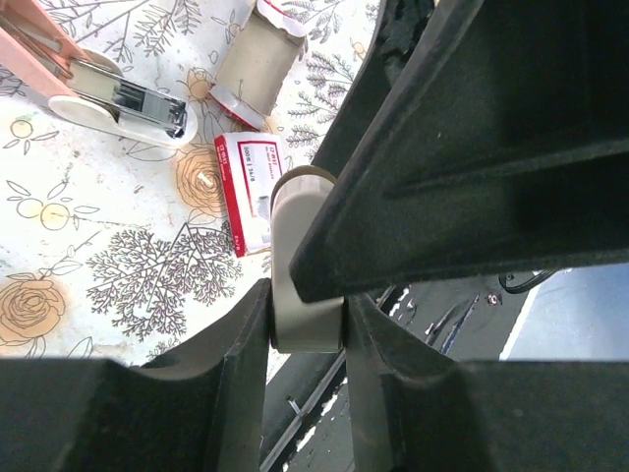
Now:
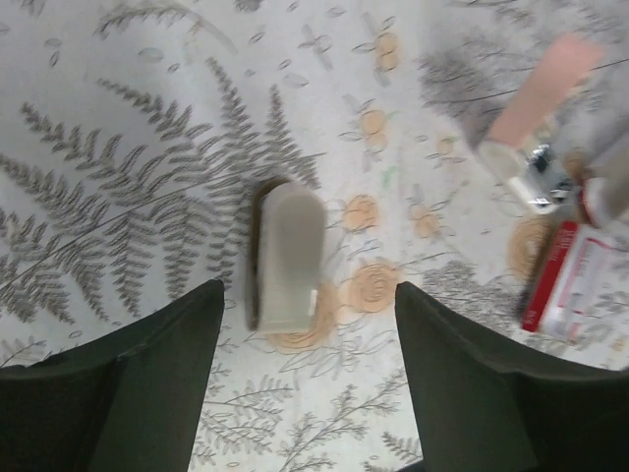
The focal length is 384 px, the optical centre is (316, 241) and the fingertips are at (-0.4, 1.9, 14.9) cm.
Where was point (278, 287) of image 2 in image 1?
out of view
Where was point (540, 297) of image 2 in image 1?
[233, 219]
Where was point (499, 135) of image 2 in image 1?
[43, 90]
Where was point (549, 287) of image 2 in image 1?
[235, 205]
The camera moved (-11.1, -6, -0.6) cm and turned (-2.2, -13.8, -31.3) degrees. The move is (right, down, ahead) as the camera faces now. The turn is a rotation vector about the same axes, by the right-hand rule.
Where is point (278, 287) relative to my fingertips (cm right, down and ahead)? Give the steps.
Same point in image 1: out of view, so can't triangulate
Depth by eye ≈ 14.5 cm
Right of the camera = (x − centre x) × depth ÷ focal length = (278 − 316) × 14.5 ÷ 384 = -1.4 cm
Down from the camera = (y − centre y) × depth ÷ focal length = (287 − 241) × 14.5 ÷ 384 = 1.7 cm
Offset = (right, down, depth) − fingertips = (-1.4, 1.7, 14.5) − (-0.4, 1.9, 14.9) = (-1.0, -0.2, -0.4) cm
If I closed now, would that point be between the fingertips? yes
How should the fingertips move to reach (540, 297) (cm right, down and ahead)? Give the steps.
Same point in image 1: (233, 219)
Lens distortion: small
Corrected for the turn = (233, 219) rotated by (2.2, 13.8, 31.3) degrees = (349, 190)
Shift in x = 349 − 540 = -191 px
Pixels from centre = 349 − 316 = 33 px
Depth = (focal length × move right − pixels from centre × move ahead) ÷ shift = (384 × (-11.1) − 33 × (-0.6)) ÷ (-191) = (-4262.4 − (-19.8)) ÷ (-191) = -4242.6 ÷ (-191) = 22.2 cm
Right of the camera ≈ 13.1 cm
Down from the camera ≈ 3.3 cm
Offset = (right, down, depth) − fingertips = (13.1, 3.3, 22.2) − (-0.4, 1.9, 14.9) = (13.5, 1.4, 7.3) cm
If I closed now, would that point be between the fingertips? no
